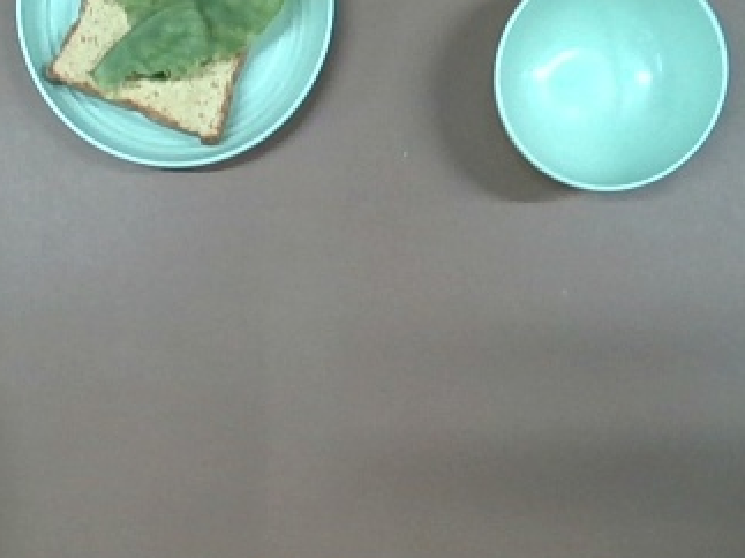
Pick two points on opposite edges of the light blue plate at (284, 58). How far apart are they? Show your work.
True span ≈ 19.8 cm
Edge pixels: (17, 4), (333, 4)
Span in the image = 333 − 17 = 316 px
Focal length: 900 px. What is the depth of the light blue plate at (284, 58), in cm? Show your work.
Depth = focal length × true span ÷ span in the image = 900 × 19.8 ÷ 316 = 56.4 cm
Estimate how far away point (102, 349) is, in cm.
59.9
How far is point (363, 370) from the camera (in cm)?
59.2
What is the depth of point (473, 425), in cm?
59.2
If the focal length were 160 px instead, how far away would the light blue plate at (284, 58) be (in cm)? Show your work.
Depth = focal length × true span ÷ span in the image = 160 × 19.8 ÷ 316 = 10.0 cm
